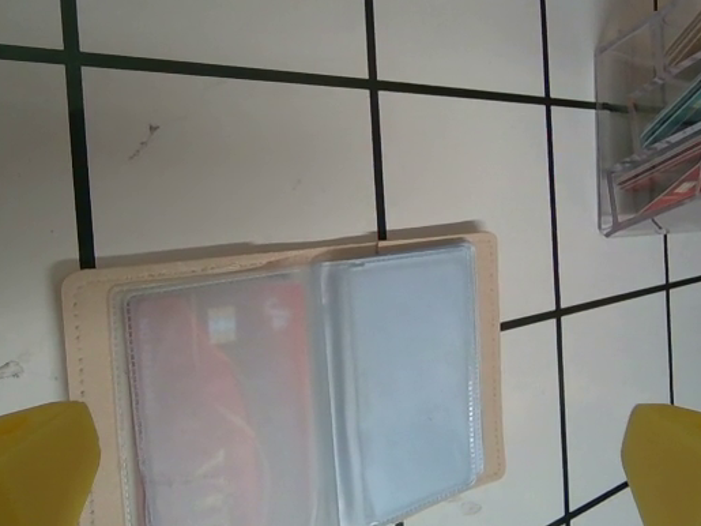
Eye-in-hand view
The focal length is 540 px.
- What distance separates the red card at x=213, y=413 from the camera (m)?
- It's roughly 0.159 m from the lens.
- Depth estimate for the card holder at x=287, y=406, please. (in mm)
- I'd say 172 mm.
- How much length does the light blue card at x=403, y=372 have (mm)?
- It's 96 mm long.
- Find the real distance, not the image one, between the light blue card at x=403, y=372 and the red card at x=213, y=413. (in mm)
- The distance is about 69 mm.
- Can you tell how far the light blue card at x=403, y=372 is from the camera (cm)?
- Maybe 19.4 cm.
